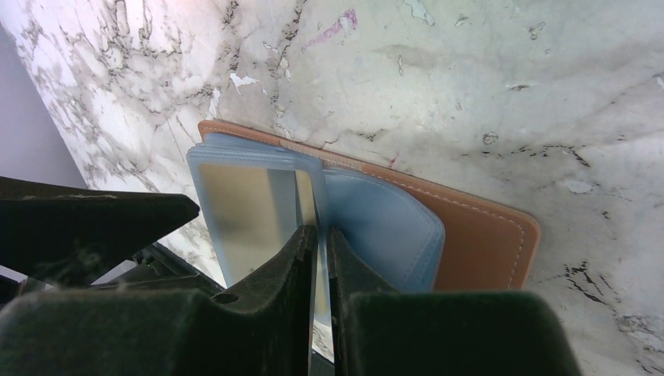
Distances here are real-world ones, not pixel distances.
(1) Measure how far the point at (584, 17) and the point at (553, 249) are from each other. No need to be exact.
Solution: About 2 inches.
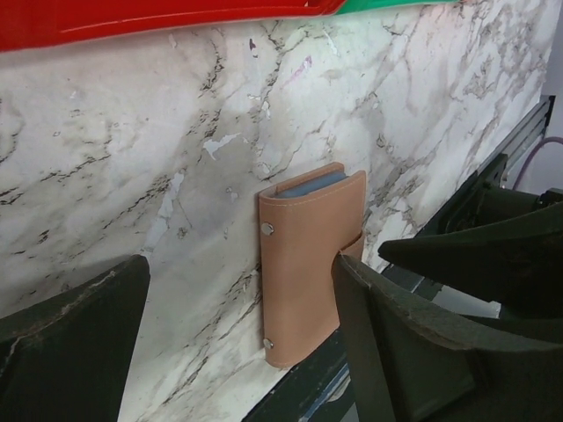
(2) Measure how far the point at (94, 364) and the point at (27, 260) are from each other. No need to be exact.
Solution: About 2 inches.
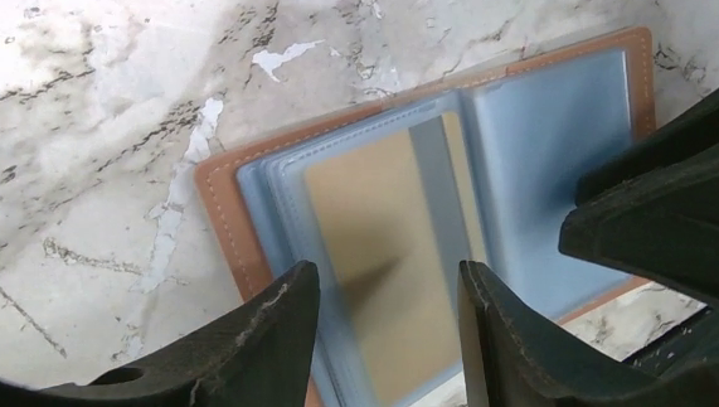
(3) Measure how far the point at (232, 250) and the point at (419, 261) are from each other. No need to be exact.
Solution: About 2 inches.
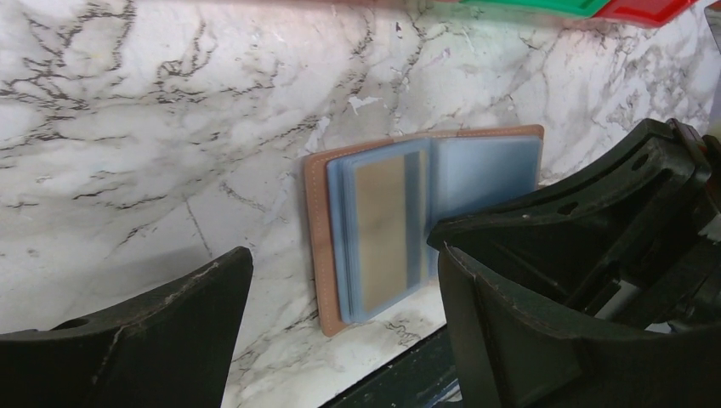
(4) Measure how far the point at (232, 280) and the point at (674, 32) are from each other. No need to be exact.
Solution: About 20 inches.
